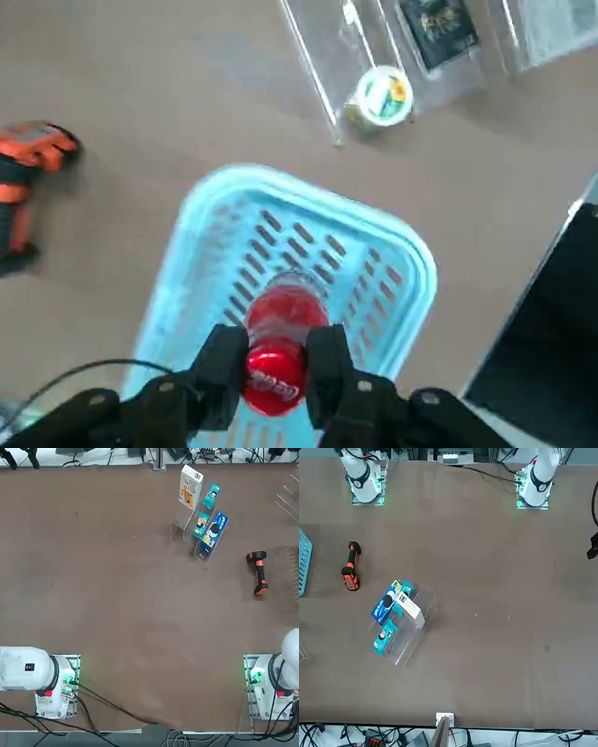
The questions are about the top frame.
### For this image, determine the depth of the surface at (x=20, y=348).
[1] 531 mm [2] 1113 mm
1

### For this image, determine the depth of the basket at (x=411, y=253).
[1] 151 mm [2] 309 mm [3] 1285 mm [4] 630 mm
2

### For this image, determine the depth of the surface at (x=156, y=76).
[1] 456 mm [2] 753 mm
1

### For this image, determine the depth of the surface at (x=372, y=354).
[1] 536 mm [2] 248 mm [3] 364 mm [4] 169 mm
3

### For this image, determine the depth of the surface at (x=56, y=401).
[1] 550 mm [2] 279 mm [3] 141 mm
1

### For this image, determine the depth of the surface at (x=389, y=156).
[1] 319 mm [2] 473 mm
2

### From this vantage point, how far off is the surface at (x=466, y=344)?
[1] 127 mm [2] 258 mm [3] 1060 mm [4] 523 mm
4

